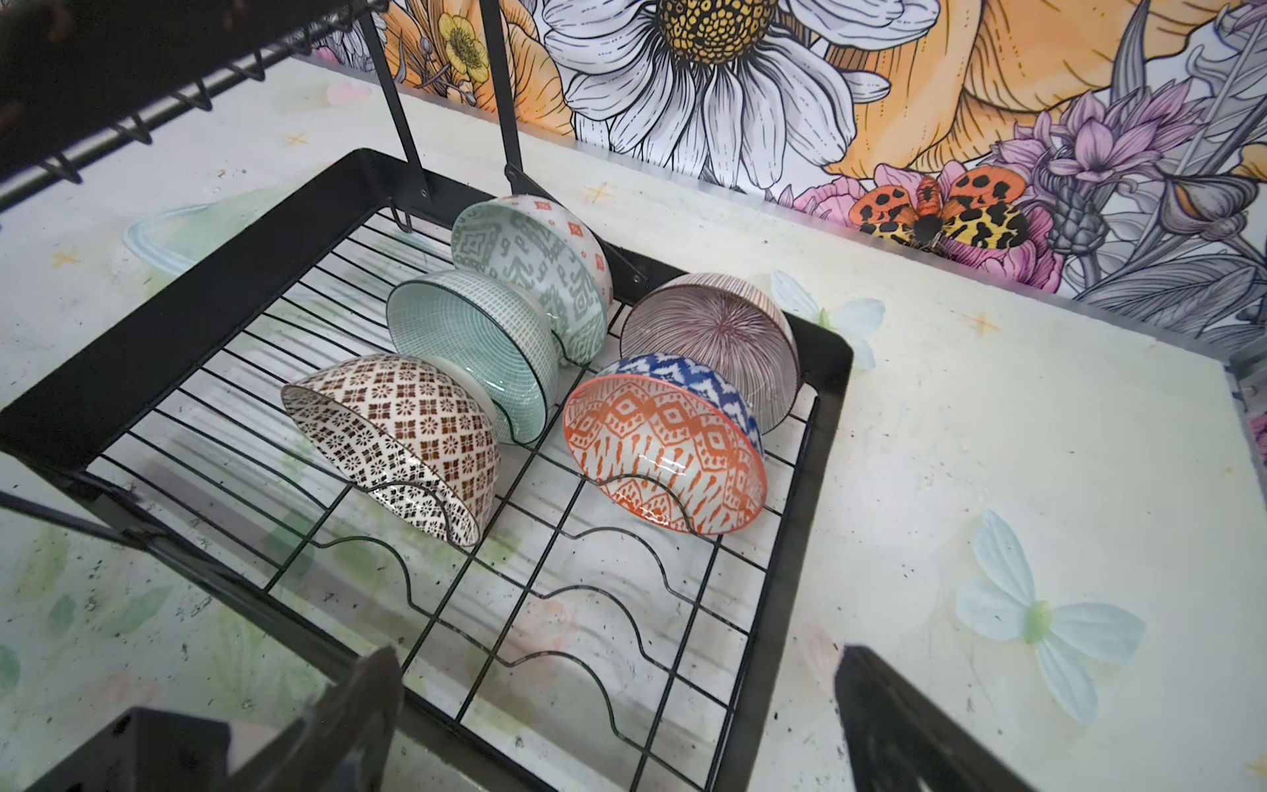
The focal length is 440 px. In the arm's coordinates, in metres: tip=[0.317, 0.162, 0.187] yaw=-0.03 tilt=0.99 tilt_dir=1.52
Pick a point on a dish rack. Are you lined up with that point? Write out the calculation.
Dish rack: pixel (587, 641)
Spot straight below the gripper: (606, 685)
Gap right in the picture ≈ -0.011 m
Gap up in the picture ≈ 0.021 m
Picture right, in the arm's axes = (cos(yaw), sin(yaw)) = (cos(-0.03), sin(-0.03)) = (1.000, -0.030)
Picture up, in the arm's axes = (-sin(yaw), cos(yaw)) = (0.030, 1.000)
Move = gap right * picture right + gap up * picture up = -0.011 * (1.000, -0.030) + 0.021 * (0.030, 1.000) = (-0.010, 0.021) m
Goal = tip + move = (0.317, 0.162) + (-0.010, 0.021) = (0.307, 0.183) m
Length of the move = sqrt((-0.010)^2 + 0.021^2) = 0.023 m
Lined up (within 0.02 m)? 0.023 >= 0.02, so no
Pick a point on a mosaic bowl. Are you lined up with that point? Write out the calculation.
Mosaic bowl: pixel (393, 422)
Spot straight below the gripper: (606, 685)
Gap right in the picture ≈ -0.093 m
Gap up in the picture ≈ 0.090 m
Picture right, in the arm's axes = (cos(yaw), sin(yaw)) = (cos(-0.03), sin(-0.03)) = (1.000, -0.030)
Picture up, in the arm's axes = (-sin(yaw), cos(yaw)) = (0.030, 1.000)
Move = gap right * picture right + gap up * picture up = -0.093 * (1.000, -0.030) + 0.090 * (0.030, 1.000) = (-0.090, 0.093) m
Goal = tip + move = (0.317, 0.162) + (-0.090, 0.093) = (0.227, 0.255) m
Length of the move = sqrt((-0.090)^2 + 0.093^2) = 0.129 m
Lined up (within 0.02 m)? 0.129 >= 0.02, so no
